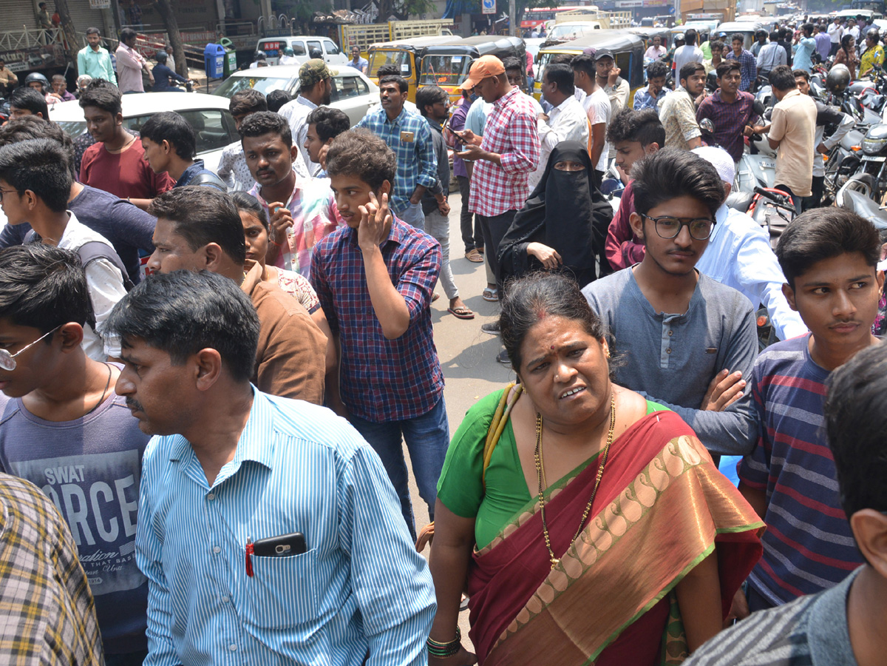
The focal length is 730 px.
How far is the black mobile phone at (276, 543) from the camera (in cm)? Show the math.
Opposite edges: (253, 550), (305, 542)
True size parallel to the image plane ≈ 10.5 cm
Size in pixels = sqrt((305 - 253)^2 + (550 - 542)^2) = 53 px
Distance = focal length * true size / size in pixels = 730 * 10.5 / 53 = 144.6 cm
